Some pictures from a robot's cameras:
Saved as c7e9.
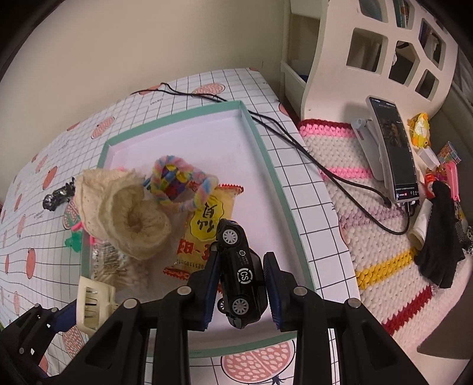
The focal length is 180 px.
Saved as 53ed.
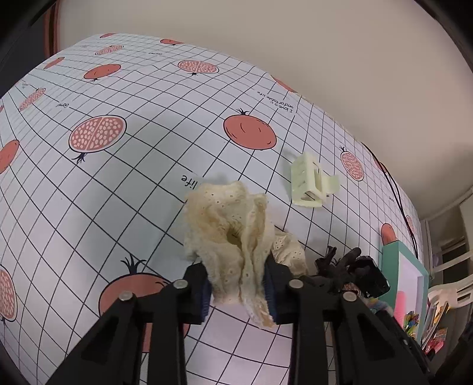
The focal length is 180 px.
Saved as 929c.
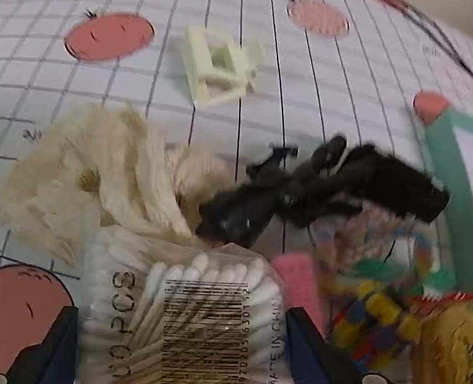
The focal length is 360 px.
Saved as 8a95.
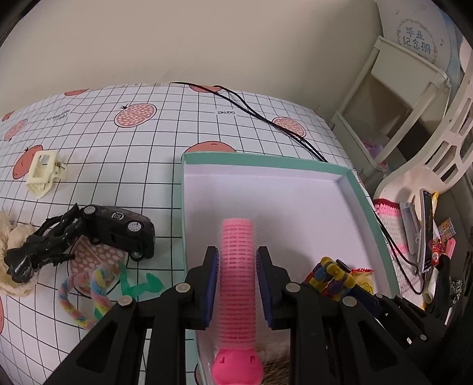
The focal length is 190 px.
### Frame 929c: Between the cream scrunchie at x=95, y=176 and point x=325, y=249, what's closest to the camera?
cream scrunchie at x=95, y=176

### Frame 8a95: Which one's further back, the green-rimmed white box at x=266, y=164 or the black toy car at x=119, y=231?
green-rimmed white box

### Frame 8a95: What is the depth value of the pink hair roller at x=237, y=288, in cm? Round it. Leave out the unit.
10

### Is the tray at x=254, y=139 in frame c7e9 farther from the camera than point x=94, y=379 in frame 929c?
Yes.

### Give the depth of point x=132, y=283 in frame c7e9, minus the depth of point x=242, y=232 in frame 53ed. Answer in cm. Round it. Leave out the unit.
3

